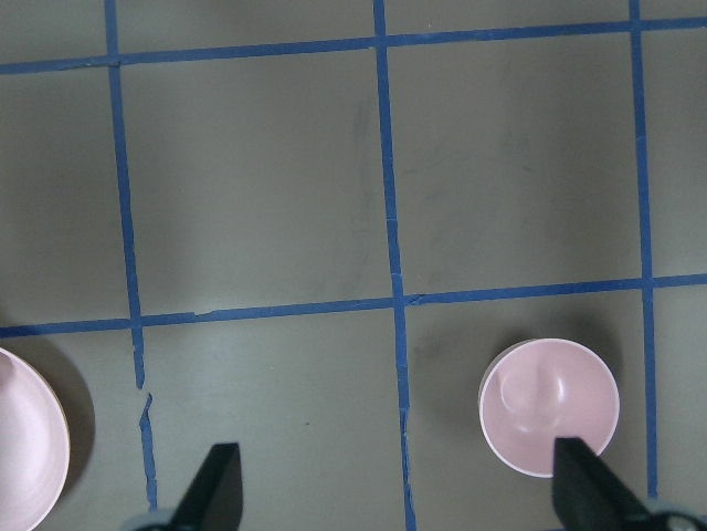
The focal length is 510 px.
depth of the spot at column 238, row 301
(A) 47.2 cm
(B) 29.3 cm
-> A
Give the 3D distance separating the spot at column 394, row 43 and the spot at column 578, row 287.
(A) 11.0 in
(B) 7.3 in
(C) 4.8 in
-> A
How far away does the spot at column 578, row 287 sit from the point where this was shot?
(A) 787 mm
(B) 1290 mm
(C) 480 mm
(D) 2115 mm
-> C
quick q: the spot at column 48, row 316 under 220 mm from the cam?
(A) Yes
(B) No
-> B
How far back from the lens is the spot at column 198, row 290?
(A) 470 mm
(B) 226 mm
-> A
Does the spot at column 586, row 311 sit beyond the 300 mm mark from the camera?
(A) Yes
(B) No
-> A
